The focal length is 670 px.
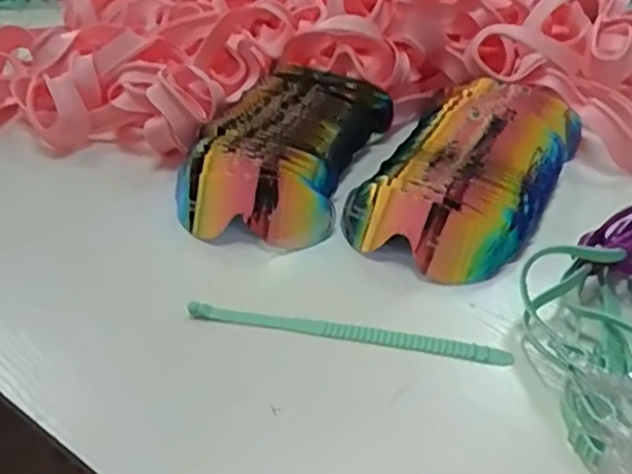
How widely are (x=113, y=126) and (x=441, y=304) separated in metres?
0.354

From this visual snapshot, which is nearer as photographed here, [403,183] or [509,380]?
[509,380]

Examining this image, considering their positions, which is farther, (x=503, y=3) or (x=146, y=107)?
(x=503, y=3)

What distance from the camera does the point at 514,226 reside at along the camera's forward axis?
50.9 centimetres

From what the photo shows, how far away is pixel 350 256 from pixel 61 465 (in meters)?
0.935

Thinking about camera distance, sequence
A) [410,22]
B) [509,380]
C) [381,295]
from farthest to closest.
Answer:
[410,22] > [381,295] > [509,380]

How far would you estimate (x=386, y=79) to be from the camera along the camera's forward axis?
642 mm

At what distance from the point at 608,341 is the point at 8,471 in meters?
1.129

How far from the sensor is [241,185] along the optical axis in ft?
1.642

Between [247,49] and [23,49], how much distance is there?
0.749 feet

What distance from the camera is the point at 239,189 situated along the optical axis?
50.4 centimetres

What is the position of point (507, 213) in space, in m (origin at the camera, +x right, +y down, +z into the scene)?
(0.144, -0.018, 0.502)

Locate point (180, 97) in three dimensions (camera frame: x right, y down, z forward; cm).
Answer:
(-11.7, -12.1, 58.3)

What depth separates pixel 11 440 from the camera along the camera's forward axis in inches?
44.97

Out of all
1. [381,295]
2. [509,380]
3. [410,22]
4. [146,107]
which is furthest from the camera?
[410,22]

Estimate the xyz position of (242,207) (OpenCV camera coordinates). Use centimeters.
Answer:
(-5.6, -2.3, 51.7)

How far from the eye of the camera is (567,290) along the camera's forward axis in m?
0.447

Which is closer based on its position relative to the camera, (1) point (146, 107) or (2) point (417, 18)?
(1) point (146, 107)

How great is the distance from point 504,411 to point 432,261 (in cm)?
12.6

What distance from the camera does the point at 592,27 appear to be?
66.4 centimetres

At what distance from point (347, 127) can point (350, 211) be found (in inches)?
4.33

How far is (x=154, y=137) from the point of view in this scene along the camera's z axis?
1.955 feet

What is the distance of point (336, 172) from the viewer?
578 millimetres
